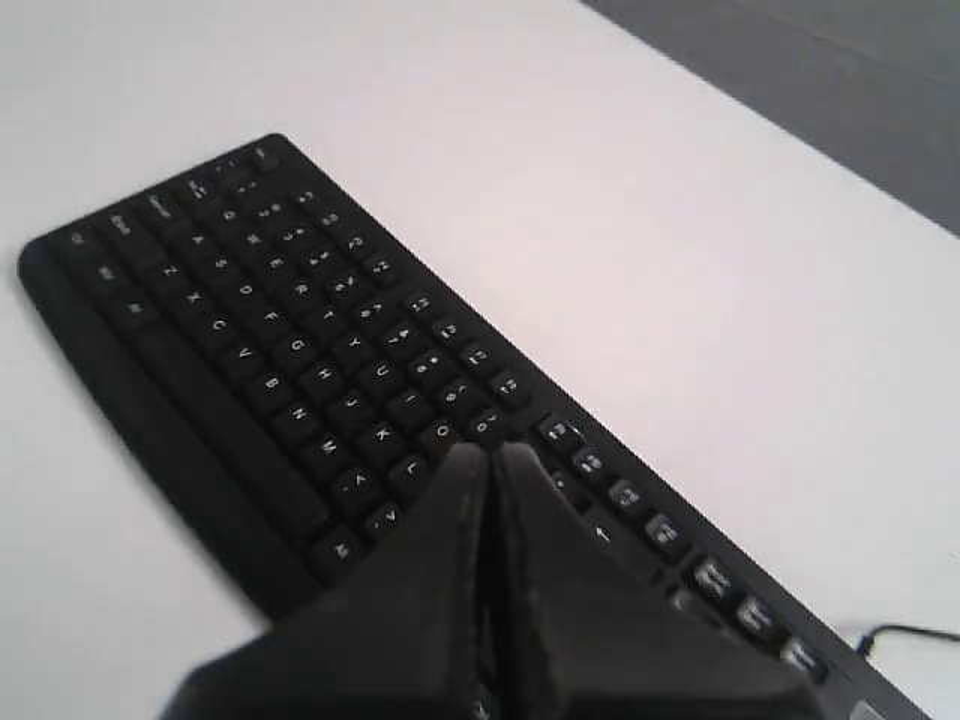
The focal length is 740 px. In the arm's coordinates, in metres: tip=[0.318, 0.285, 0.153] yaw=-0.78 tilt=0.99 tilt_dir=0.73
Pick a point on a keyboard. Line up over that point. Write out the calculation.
Keyboard: at (281, 363)
Going straight down, the gripper lands at: (419, 716)
Error right in the image ≈ -0.066 m
Error up in the image ≈ 0.127 m
Image right, in the arm's axes = (cos(yaw), sin(yaw)) = (cos(-0.78), sin(-0.78)) = (0.711, -0.703)
Image up, in the arm's axes = (-sin(yaw), cos(yaw)) = (0.703, 0.711)
Move = error right * image right + error up * image up = -0.066 * (0.711, -0.703) + 0.127 * (0.703, 0.711) = (0.042, 0.137) m
Target = tip + move = (0.318, 0.285) + (0.042, 0.137) = (0.360, 0.422) m
Distance to move = sqrt(0.042^2 + 0.137^2) = 0.143 m
Lined up before moving (within 0.02 m)? 0.143 >= 0.02, so no
